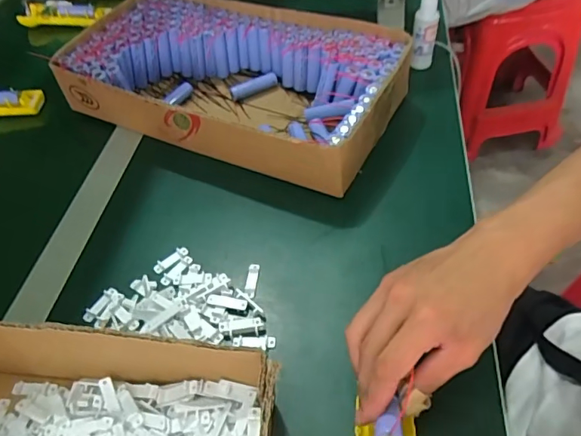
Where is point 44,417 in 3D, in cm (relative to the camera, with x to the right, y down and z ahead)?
(-19.0, 15.4, 37.3)

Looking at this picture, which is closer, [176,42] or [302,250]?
[302,250]

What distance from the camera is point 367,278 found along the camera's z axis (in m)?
0.456

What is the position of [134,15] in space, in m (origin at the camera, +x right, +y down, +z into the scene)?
(-0.220, -0.286, 0.658)

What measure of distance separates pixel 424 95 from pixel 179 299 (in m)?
0.424

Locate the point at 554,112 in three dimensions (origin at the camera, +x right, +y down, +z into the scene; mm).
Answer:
(834, -332, 1498)

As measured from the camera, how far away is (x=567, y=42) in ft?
4.451

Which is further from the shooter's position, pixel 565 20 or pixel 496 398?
pixel 565 20

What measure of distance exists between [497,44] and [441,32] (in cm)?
81.5

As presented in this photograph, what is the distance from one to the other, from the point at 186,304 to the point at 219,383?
0.092m

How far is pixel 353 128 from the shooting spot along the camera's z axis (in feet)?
1.547

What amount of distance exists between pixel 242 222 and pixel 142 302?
0.427 feet

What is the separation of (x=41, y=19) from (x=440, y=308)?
0.843m

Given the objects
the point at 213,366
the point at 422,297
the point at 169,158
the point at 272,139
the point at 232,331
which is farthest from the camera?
the point at 169,158

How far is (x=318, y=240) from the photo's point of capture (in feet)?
1.601

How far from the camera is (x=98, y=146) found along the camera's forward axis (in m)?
0.677

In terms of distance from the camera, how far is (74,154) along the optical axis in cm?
68.1

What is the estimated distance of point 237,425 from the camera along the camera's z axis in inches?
13.70

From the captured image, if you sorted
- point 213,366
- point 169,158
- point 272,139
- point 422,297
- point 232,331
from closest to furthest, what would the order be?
point 422,297, point 213,366, point 232,331, point 272,139, point 169,158

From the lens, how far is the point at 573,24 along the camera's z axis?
1.331m

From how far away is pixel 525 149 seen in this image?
1.569 meters

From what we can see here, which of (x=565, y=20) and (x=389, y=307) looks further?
(x=565, y=20)

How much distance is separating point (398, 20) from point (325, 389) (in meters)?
0.616
